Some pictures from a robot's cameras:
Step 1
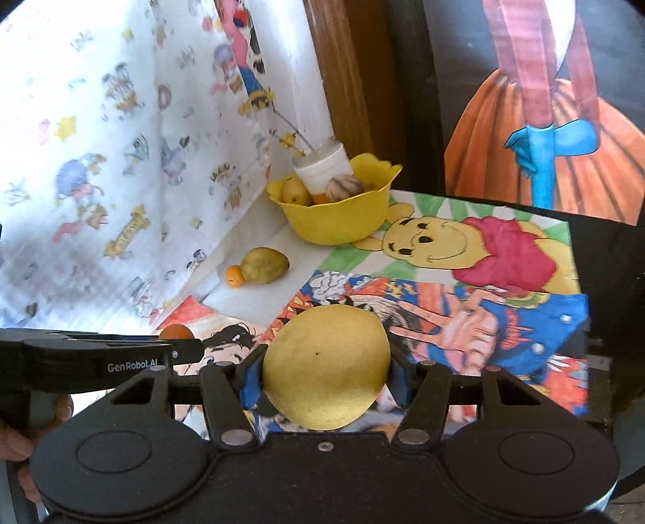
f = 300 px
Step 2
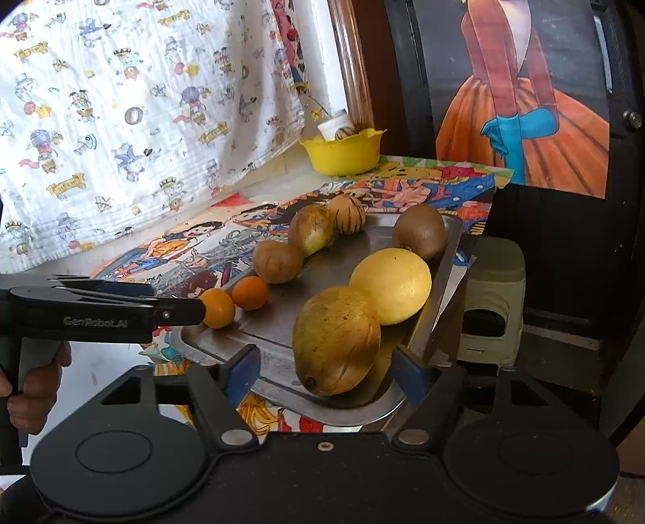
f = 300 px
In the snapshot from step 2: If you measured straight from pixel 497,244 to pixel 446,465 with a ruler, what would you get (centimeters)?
approximately 94.7 cm
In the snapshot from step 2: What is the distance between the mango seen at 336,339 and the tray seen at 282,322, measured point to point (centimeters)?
approximately 10.3 cm
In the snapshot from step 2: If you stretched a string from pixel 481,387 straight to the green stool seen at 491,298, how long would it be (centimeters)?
approximately 78.3 cm
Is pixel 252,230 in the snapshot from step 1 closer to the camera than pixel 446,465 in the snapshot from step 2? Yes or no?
no
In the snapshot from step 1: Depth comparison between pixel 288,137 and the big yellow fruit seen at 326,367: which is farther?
pixel 288,137
